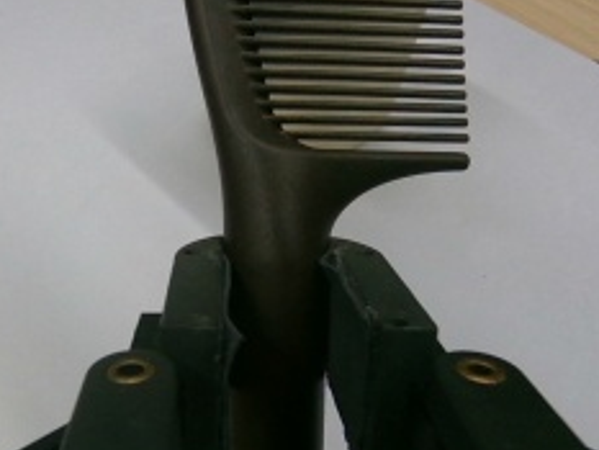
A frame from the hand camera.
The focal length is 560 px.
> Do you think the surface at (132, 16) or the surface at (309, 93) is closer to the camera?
The surface at (309, 93).
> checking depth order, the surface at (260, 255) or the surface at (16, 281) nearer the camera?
The surface at (260, 255).
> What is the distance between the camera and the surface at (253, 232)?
81 millimeters.
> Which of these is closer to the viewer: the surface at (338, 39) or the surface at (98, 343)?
The surface at (338, 39).
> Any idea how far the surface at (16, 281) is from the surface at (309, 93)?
218 millimeters.
